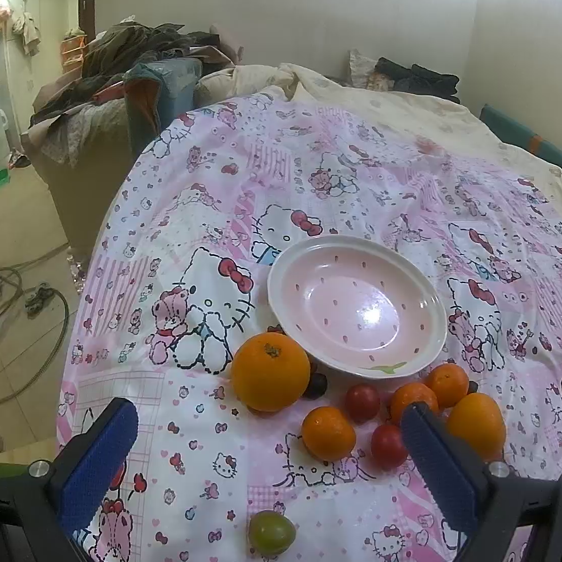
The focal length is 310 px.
Query: If told to leave out the wider object, which of the green plum-like fruit @ (271, 532) or the stem-up orange @ (271, 372) would you keep?
Result: the green plum-like fruit
Query: If the length of the green plum-like fruit @ (271, 532) is found by multiplying the length of the stem-up orange @ (271, 372) by some factor, would a factor bigger than 1 be wrong?
Result: yes
